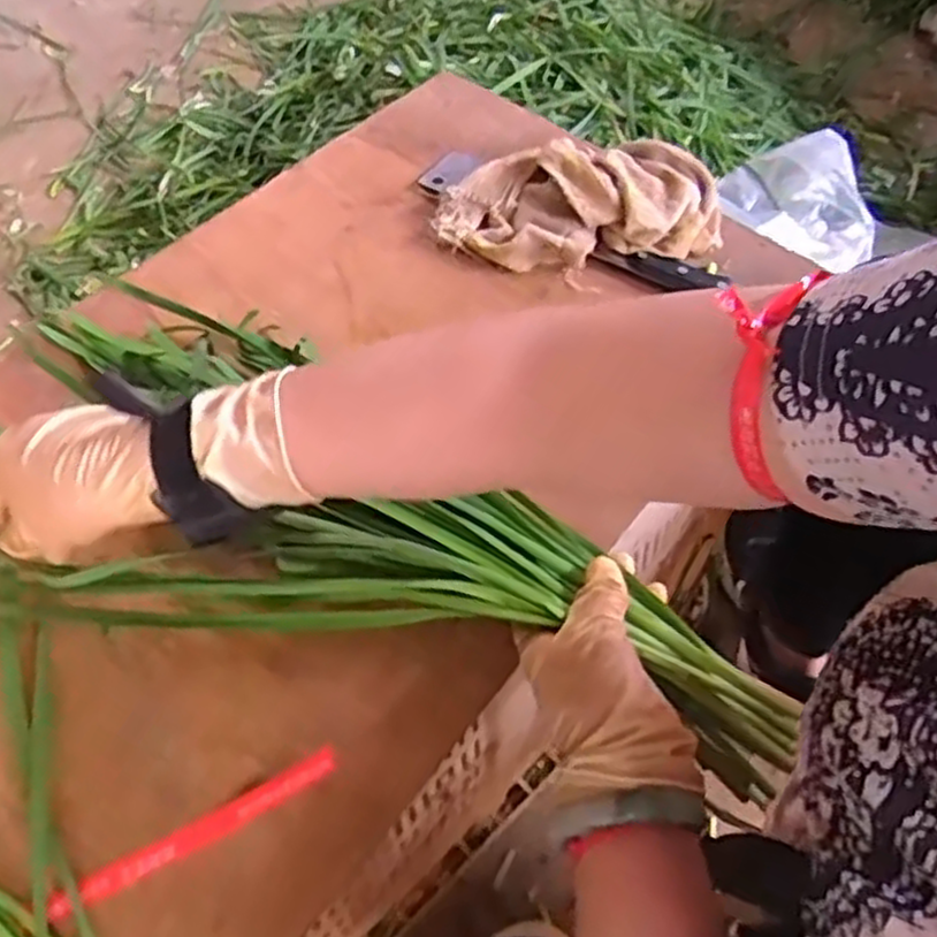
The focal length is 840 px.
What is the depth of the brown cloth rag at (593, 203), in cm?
69.3
